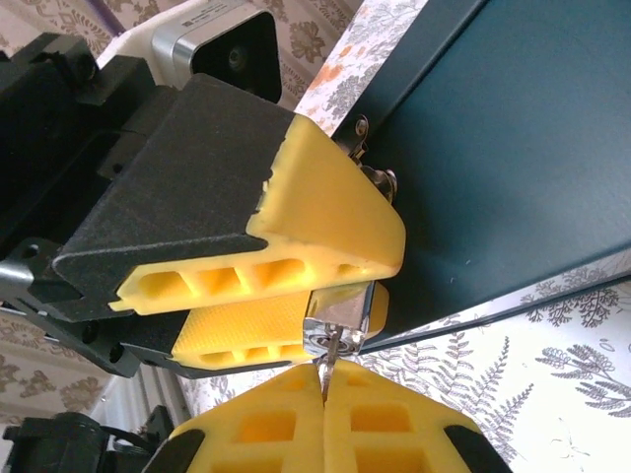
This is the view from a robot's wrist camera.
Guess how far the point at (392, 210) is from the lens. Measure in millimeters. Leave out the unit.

93

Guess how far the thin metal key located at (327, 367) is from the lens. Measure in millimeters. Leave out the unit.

89

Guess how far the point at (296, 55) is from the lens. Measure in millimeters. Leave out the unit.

662

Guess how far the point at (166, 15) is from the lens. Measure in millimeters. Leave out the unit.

134

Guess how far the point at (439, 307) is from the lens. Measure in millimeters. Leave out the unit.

101

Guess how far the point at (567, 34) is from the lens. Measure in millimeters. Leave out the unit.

72

